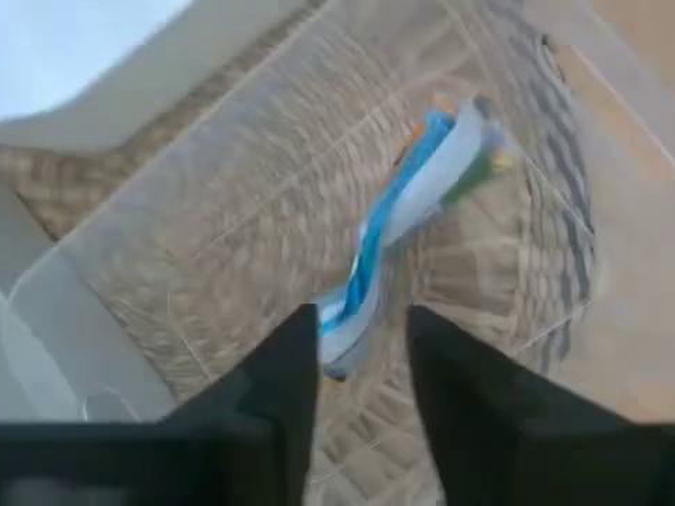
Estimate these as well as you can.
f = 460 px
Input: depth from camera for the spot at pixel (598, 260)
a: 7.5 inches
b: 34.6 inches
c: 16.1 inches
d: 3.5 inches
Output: a
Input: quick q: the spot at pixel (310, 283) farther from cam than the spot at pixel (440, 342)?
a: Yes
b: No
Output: a
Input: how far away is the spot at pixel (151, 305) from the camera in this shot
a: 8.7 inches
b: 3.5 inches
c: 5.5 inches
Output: a
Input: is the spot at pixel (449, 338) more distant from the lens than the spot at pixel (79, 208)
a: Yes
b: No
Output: b
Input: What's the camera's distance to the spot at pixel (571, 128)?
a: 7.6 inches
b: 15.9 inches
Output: a
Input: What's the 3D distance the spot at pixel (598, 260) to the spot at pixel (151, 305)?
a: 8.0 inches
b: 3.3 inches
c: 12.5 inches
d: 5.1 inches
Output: a
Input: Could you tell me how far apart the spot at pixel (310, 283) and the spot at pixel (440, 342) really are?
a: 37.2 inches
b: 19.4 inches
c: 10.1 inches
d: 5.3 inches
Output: d
